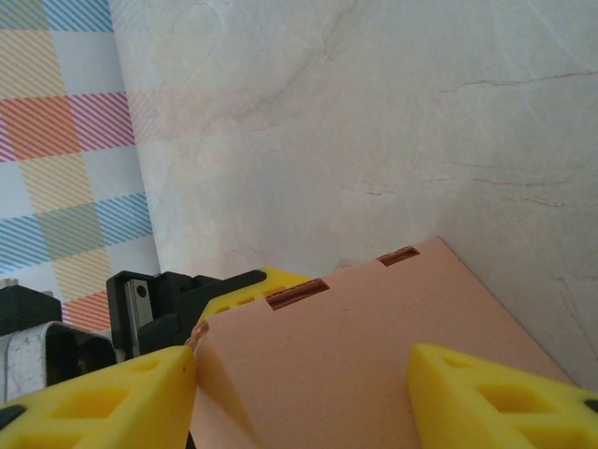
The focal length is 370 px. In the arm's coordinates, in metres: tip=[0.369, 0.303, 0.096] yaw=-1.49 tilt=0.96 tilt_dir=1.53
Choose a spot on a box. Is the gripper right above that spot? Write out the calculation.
Box: pixel (302, 367)
Spot straight below the gripper: (382, 322)
Offset right in the image ~ 0.000 m
Offset up in the image ~ -0.001 m
Image right, in the arm's axes = (cos(yaw), sin(yaw)) = (cos(-1.49), sin(-1.49)) = (0.081, -0.997)
Image up, in the arm's axes = (-sin(yaw), cos(yaw)) = (0.997, 0.081)
Move = offset right * image right + offset up * image up = 0.000 * (0.081, -0.997) + (-0.001) * (0.997, 0.081) = (-0.001, 0.000) m
New position = tip + move = (0.369, 0.303) + (-0.001, 0.000) = (0.368, 0.303) m
Distance to move = sqrt((-0.001)**2 + 0.000**2) = 0.001 m
Lined up (within 0.02 m)? 0.001 < 0.02, so yes
